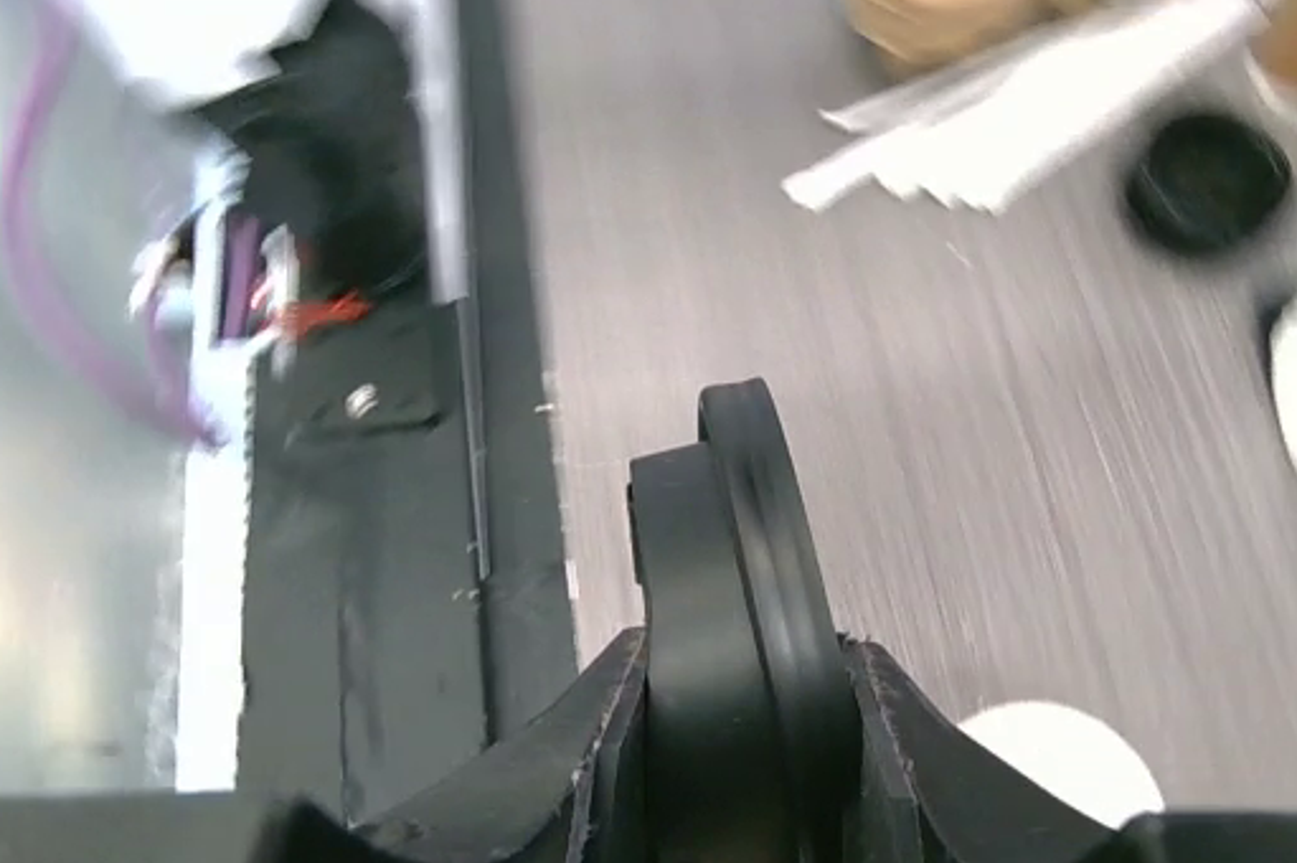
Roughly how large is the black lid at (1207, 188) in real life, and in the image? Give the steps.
True size ≈ 7.2 cm
Opposite edges: (1147, 148), (1263, 225)
Size in the image = √((1263 − 1147)² + (225 − 148)²) = 139 px
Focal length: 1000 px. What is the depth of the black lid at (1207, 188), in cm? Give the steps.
Distance from the camera = focal length × true size ÷ size in the image = 1000 × 7.2 ÷ 139 = 51.8 cm
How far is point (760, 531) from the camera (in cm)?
13.1
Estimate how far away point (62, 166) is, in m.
0.518
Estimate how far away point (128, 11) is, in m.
0.329
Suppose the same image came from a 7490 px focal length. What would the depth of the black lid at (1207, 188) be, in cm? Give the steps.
Distance from the camera = focal length × true size ÷ size in the image = 7490 × 7.2 ÷ 139 = 388.0 cm
